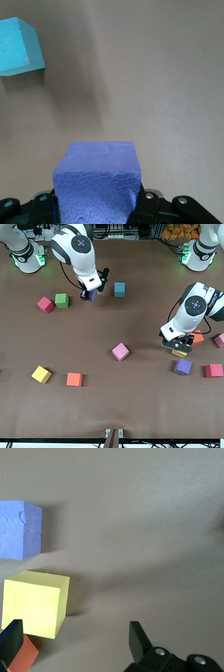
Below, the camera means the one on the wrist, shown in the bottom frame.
The distance separating the yellow cube located at x=35, y=604 from the fingertips is 2.4 inches.
